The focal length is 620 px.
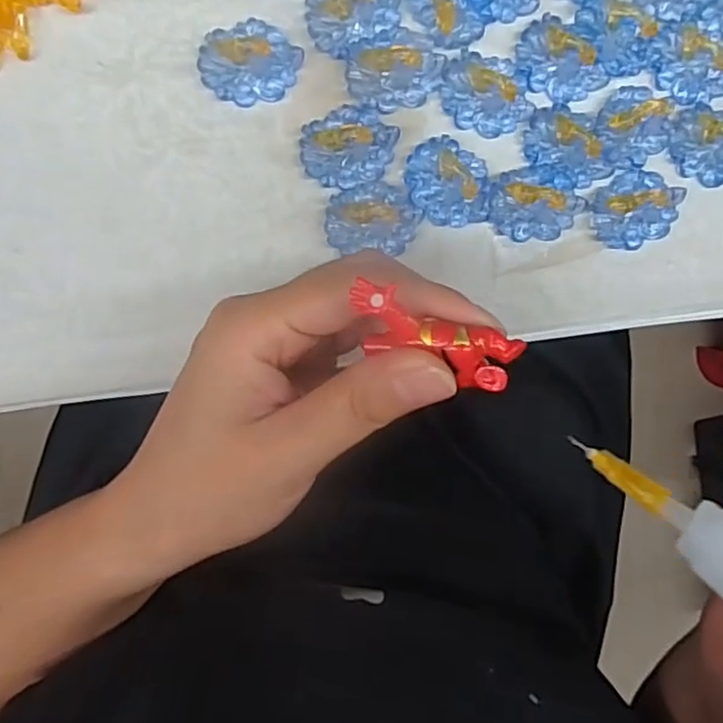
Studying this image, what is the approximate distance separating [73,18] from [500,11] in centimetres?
16.2

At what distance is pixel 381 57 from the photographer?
219mm

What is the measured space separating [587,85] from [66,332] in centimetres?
22.8

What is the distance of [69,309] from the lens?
246mm

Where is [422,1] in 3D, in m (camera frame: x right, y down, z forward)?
(0.024, -0.139, 0.218)

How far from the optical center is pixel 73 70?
22.4cm

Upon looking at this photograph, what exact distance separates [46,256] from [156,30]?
0.096 m

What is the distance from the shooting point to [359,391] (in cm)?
16.6

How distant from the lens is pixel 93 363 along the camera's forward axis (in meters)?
0.251

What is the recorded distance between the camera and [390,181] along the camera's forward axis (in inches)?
9.39

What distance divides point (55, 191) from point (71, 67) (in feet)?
0.155

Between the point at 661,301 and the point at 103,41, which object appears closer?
the point at 103,41

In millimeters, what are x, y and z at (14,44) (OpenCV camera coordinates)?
(-127, -117, 218)

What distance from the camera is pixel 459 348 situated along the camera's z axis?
16.3 centimetres

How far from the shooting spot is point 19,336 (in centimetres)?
24.9

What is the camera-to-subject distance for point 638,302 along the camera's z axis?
254 mm

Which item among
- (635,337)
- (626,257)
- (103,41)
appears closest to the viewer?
(103,41)

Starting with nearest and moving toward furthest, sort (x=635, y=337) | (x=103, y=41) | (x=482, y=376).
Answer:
(x=482, y=376) → (x=103, y=41) → (x=635, y=337)

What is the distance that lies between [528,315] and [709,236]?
0.276 feet

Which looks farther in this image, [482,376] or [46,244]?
[46,244]

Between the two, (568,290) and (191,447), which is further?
(568,290)

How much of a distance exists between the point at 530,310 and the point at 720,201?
92mm

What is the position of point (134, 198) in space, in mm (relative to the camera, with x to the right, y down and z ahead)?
(-87, -64, 237)
